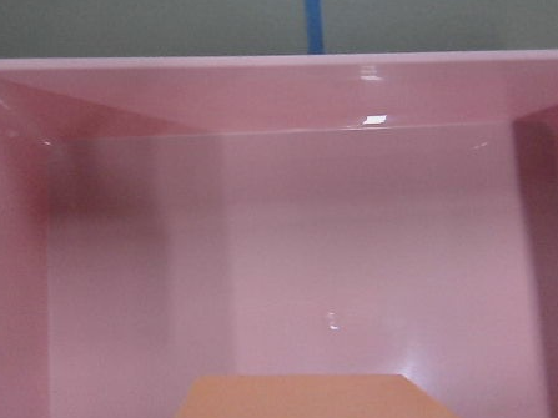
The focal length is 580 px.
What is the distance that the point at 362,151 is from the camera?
0.344 m

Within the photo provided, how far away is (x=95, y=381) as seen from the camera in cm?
30.7

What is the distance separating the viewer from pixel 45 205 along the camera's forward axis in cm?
30.9

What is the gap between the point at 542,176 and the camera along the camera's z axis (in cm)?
36.3

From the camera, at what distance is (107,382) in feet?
1.012

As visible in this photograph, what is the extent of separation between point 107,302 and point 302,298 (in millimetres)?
107

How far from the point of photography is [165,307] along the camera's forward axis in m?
0.317

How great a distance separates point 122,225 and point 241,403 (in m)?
0.198

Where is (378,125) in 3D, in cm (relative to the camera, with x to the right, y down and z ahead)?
(5.9, -5.0, 34.4)

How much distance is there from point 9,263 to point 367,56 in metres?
0.178

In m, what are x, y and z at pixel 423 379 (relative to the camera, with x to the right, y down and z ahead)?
(0.083, 0.099, 0.338)

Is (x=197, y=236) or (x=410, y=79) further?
(x=197, y=236)

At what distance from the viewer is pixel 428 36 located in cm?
36.1

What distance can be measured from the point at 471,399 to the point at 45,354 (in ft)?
0.785

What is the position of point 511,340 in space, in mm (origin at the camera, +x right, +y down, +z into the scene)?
(138, 78, 349)

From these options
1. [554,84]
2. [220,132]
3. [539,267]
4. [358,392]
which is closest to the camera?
[358,392]

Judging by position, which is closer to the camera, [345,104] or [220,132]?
[345,104]

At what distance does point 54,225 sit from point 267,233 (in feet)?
0.382

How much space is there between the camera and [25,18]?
0.320 metres

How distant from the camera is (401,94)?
0.291 m

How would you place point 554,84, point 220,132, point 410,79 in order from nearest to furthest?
point 410,79
point 554,84
point 220,132

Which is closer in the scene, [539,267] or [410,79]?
[410,79]

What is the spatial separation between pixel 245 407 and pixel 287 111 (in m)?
0.196
